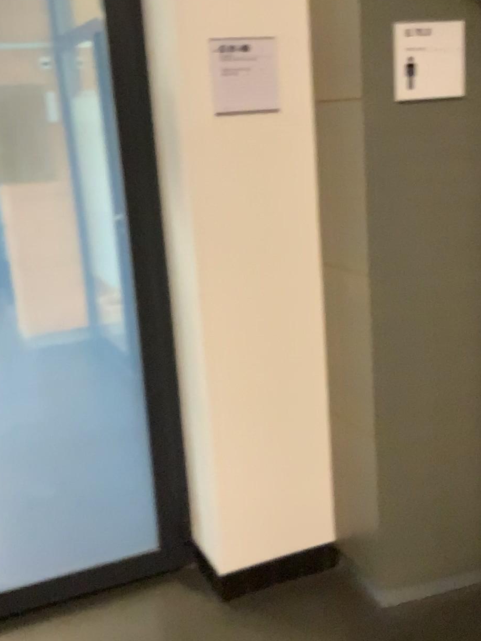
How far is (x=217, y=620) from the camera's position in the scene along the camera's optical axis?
273cm

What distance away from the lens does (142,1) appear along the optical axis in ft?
8.65

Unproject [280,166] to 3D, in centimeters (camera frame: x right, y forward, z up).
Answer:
(13, 263, 48)

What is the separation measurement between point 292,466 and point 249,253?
752mm

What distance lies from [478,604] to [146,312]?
1435 mm

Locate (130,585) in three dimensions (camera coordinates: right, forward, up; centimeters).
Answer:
(-38, 297, -91)

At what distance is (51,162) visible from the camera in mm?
2648

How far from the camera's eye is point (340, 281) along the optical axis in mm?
2752

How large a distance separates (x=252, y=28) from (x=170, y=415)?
130cm

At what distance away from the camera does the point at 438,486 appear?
269 centimetres

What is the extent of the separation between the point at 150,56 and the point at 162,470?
139 centimetres

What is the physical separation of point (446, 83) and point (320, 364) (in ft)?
3.23

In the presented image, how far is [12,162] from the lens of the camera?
2.61 metres

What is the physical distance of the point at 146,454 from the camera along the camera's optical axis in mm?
2933

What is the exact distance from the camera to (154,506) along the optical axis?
2.99 m

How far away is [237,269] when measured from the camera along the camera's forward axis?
265cm

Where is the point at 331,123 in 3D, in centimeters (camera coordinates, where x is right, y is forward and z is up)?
(28, 260, 61)
